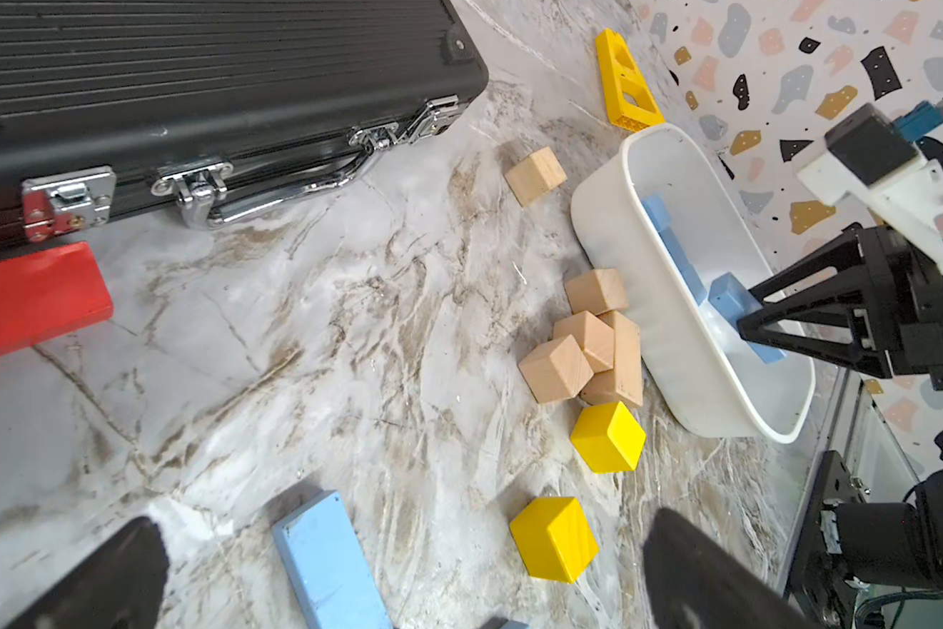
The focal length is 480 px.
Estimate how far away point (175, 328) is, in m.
0.216
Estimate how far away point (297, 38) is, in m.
0.230
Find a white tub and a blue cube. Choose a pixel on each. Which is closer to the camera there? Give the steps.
White tub: pixel (729, 394), depth: about 34.3 cm
Blue cube: pixel (315, 537), depth: about 20.4 cm
Comparison: 20.4 < 34.3
Answer: blue cube
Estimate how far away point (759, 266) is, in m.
0.442
